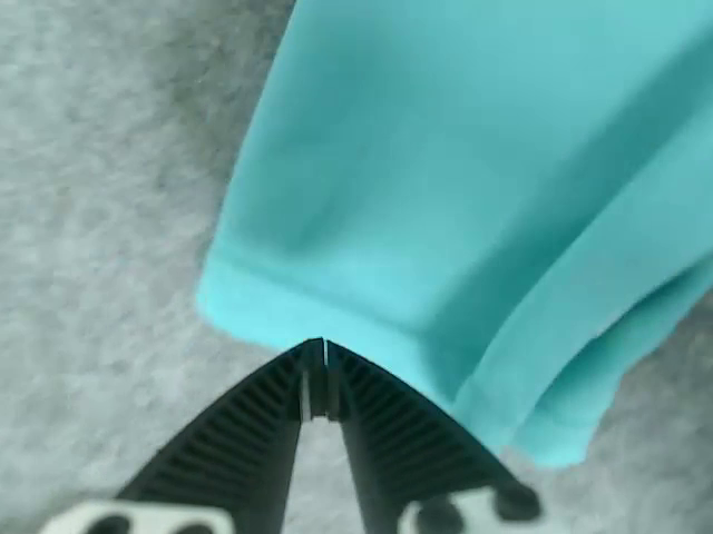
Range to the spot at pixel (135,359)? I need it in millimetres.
Roughly 184 mm.
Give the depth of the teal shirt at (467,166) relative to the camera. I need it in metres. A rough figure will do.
Roughly 0.15 m.
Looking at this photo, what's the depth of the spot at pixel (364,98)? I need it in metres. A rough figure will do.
Roughly 0.14 m.
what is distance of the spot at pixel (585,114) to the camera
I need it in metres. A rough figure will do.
Roughly 0.14 m.
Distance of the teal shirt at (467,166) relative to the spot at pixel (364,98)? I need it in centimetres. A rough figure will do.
Roughly 4 cm.
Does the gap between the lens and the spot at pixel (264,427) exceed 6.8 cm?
Yes.
